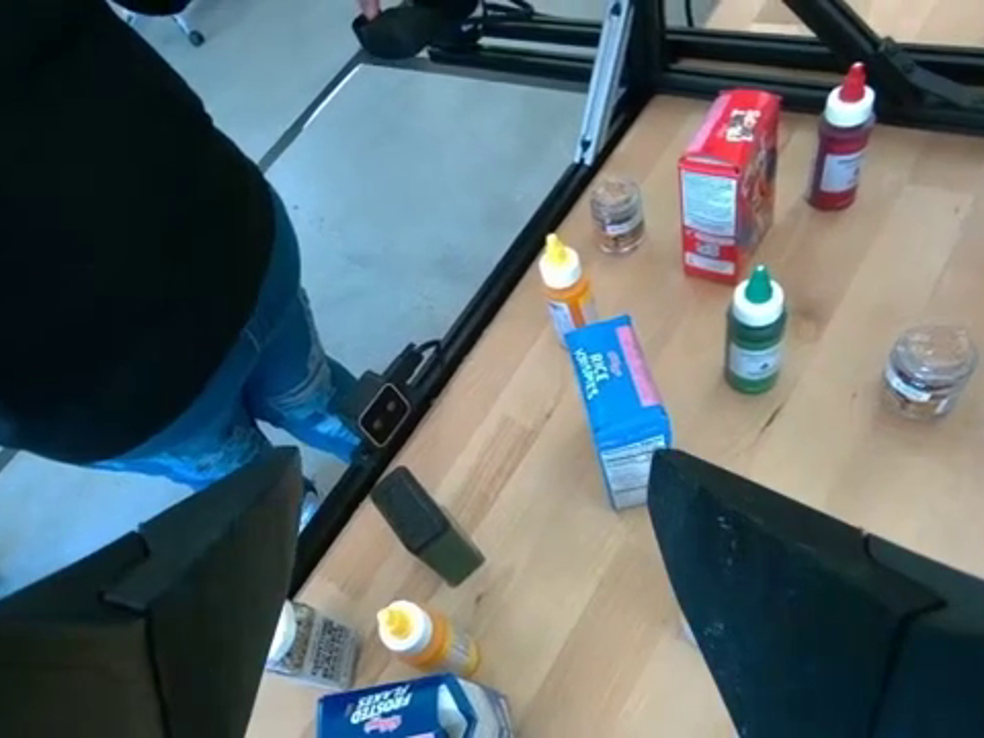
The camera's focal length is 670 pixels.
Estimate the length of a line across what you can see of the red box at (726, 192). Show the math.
Actual span ≈ 13.7 cm
Opposite edges: (722, 281), (731, 91)
Span in the image = sqrt((731 - 722)^2 + (281 - 91)^2) = 190 px
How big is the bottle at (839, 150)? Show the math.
Actual span ≈ 11.2 cm
Opposite edges: (825, 210), (860, 65)
Span in the image = sqrt((860 - 825)^2 + (210 - 65)^2) = 149 px
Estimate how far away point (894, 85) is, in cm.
51.5
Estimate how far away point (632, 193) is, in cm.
53.3
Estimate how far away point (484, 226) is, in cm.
184.5
